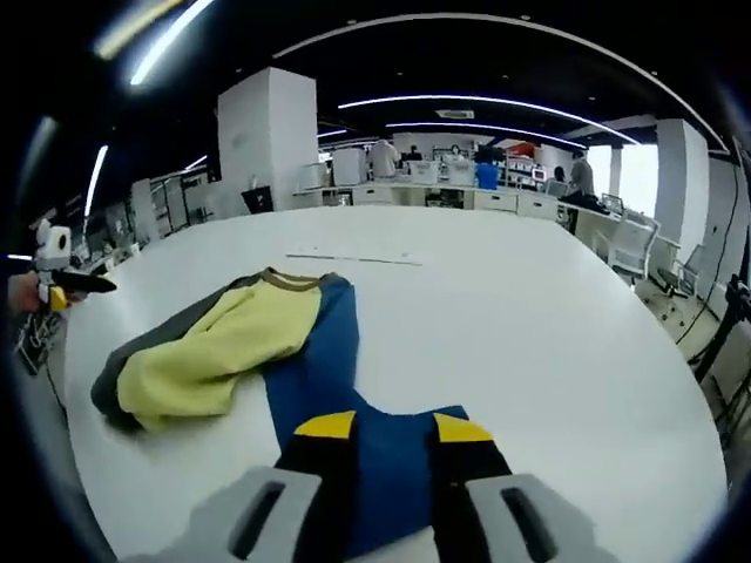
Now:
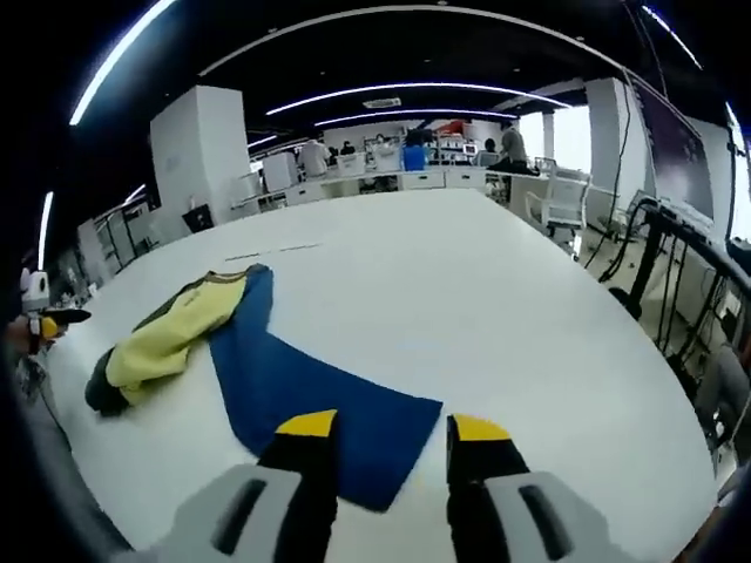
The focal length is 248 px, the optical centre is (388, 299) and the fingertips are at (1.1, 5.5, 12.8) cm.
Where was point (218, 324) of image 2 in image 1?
[282, 356]
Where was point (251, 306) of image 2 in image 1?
[328, 336]
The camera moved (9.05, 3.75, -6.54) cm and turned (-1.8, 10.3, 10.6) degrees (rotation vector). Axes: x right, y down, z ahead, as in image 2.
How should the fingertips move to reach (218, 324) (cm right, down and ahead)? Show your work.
Match in image 1: (282, 356)
Lens distortion: large, but it has little effect on this depth
With the camera's turn undone = (282, 356) rotated by (1.8, -10.3, -10.6) degrees = (239, 377)
Disparity in y = 377 - 324 = 53 px
Pixels from centre = 377 - 299 = 78 px
Depth = (focal length × move down - pixels from centre × move ahead) / disparity = (248 × 3.75 - 78 × (-6.54)) / 53 = (930 - (-510.12)) / 53 = 1440.12 / 53 = 27.2 cm
Right of the camera ≈ -22.6 cm
Down from the camera ≈ 3.4 cm
From the fingertips = (right, down, depth) - fingertips = (-22.6, 3.4, 27.2) - (1.1, 5.5, 12.8) = (-23.7, -2.1, 14.4) cm
Between the fingers? no
